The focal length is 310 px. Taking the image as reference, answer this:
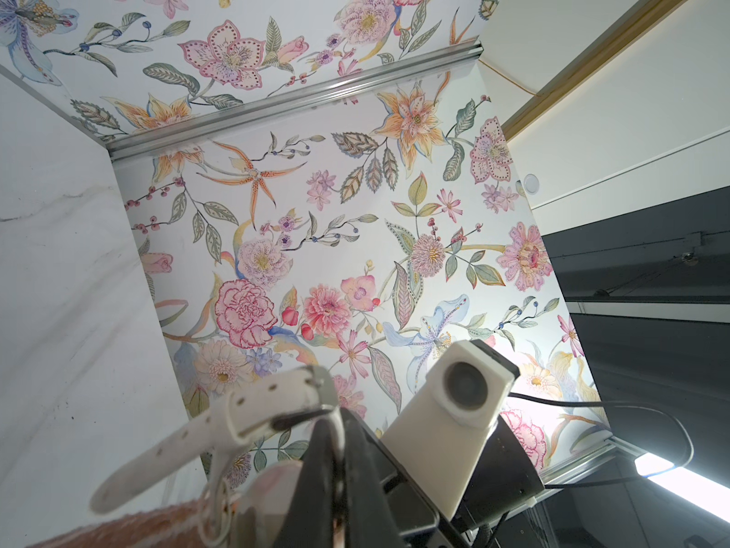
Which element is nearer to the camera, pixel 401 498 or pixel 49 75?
pixel 401 498

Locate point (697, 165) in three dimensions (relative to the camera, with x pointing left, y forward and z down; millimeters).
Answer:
(-1418, 1385, -435)

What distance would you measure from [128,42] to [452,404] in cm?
67.8

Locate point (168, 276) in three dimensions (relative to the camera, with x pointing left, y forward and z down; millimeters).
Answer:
(446, 672, 5)

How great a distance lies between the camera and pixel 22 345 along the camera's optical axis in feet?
0.995

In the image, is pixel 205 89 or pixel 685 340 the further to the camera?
pixel 685 340

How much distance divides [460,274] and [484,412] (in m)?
0.681

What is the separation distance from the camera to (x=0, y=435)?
0.854ft

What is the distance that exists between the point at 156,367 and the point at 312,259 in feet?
1.217

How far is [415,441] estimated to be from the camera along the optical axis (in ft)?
0.562

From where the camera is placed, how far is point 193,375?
66.5 cm

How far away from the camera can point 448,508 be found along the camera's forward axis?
0.530 feet

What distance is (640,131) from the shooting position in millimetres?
1518

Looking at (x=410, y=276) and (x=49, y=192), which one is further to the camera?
(x=410, y=276)

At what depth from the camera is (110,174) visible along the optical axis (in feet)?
1.898

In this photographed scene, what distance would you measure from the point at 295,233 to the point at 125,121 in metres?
0.414

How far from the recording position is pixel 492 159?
33.11 inches
